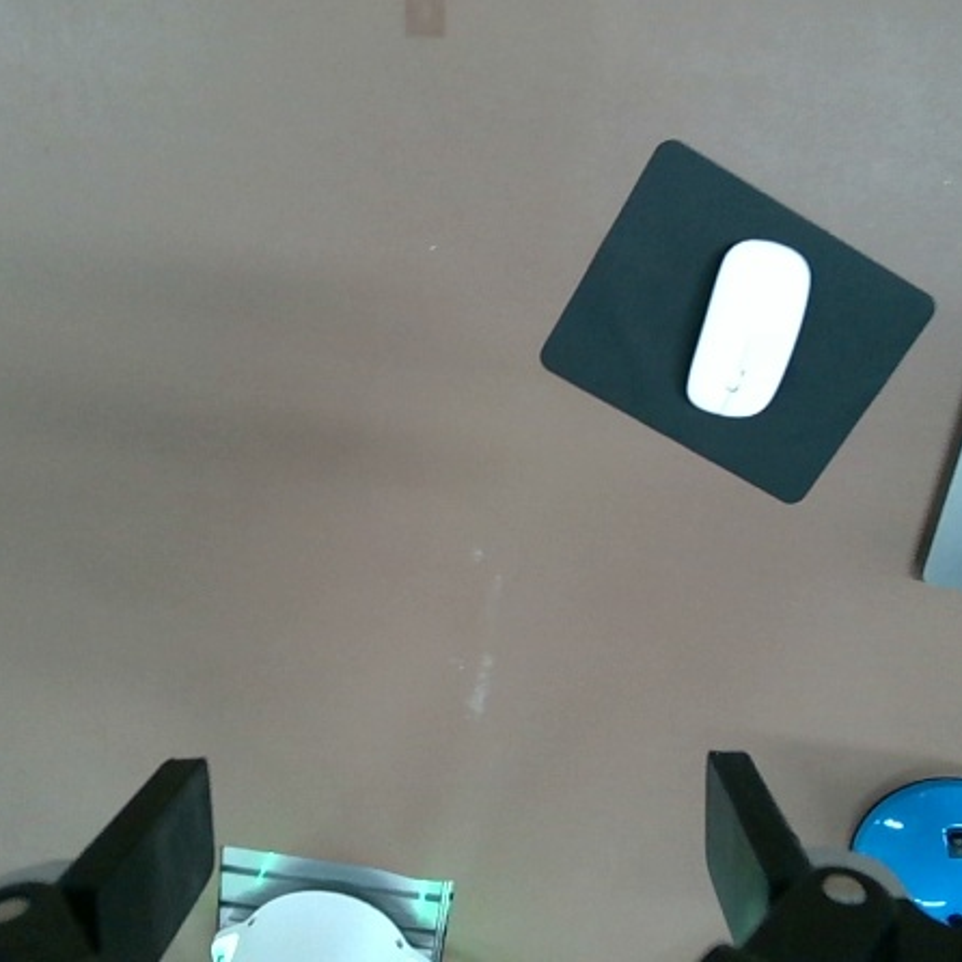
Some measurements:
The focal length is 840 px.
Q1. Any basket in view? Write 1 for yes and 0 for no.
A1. 0

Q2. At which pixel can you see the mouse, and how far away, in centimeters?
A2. [747, 328], 52.9 cm

